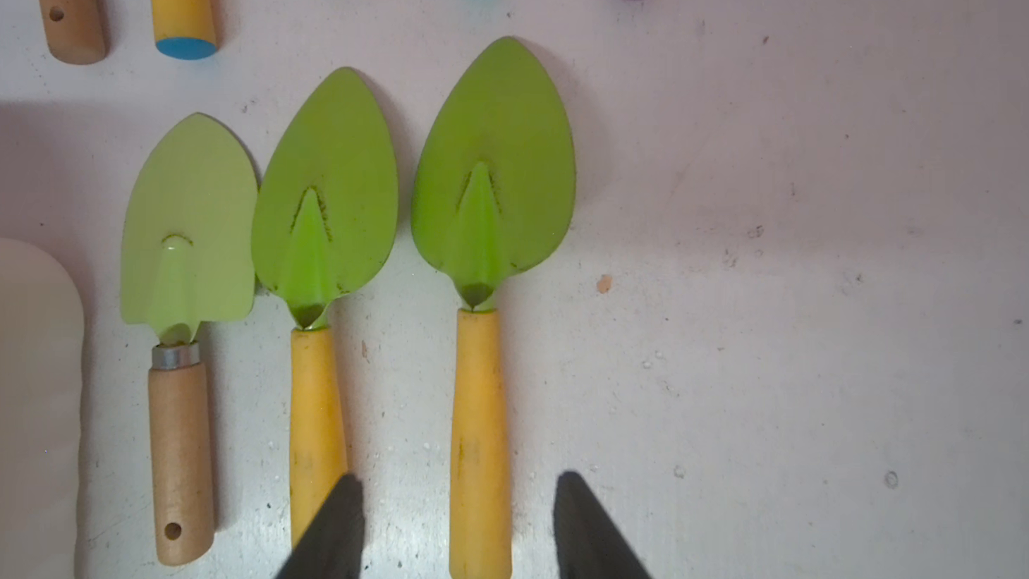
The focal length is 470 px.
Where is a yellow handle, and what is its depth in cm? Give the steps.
Location: (481, 462)
Opposite edges: (451, 452), (508, 452)
Size in pixels = 508 − 451 = 57 px
Real size ≈ 2.3 cm
Distance = focal length × real size / size in pixels = 470 × 2.3 / 57 = 19.0 cm
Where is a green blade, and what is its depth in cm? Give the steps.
Location: (495, 183)
Opposite edges: (417, 245), (563, 109)
Size in pixels = √((563 − 417)² + (245 − 109)²) = 200 px
Real size ≈ 7.9 cm
Distance = focal length × real size / size in pixels = 470 × 7.9 / 200 = 18.6 cm
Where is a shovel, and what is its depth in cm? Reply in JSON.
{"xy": [194, 194], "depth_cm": 22.4}
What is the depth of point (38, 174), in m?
0.247
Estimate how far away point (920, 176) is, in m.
0.188
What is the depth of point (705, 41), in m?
0.203
